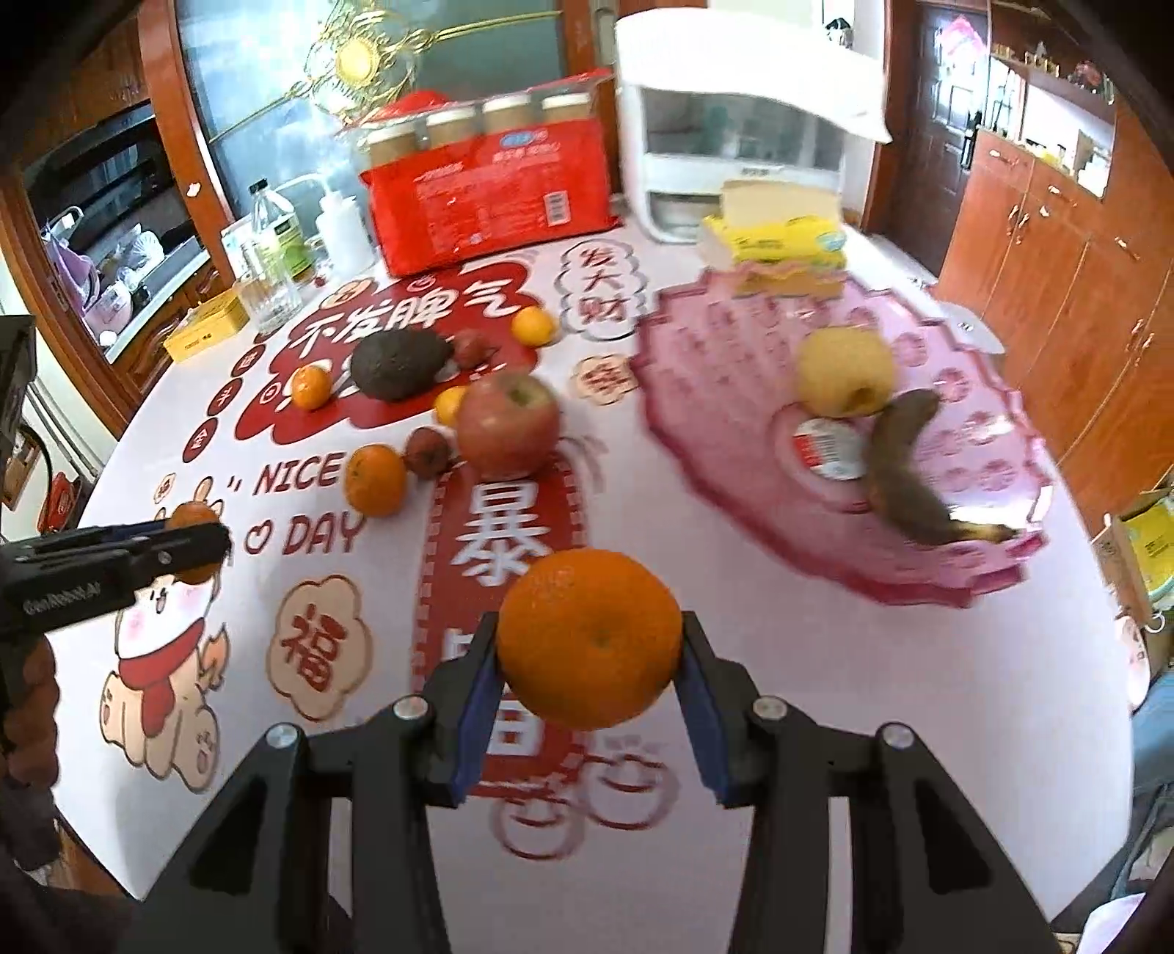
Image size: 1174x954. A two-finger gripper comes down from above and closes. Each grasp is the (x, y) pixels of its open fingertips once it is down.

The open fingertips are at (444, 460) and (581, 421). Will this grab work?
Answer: Yes

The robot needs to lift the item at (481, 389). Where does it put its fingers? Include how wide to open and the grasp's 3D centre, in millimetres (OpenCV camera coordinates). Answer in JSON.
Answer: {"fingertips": [[452, 464], [566, 402]], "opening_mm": 79, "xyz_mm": [-46, -44, 262]}

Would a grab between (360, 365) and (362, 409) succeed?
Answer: No

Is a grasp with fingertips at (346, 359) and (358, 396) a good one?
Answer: No

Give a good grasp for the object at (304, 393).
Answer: [[295, 429], [329, 368]]

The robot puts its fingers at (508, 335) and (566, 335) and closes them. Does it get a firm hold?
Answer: Yes

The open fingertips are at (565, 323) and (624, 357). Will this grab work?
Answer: No

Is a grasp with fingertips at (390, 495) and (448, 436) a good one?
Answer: No

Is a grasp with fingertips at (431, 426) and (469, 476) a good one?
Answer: No

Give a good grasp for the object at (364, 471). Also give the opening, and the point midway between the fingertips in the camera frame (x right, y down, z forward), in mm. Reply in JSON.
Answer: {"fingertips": [[401, 448], [428, 499]], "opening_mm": 54, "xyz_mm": [-112, -21, 273]}

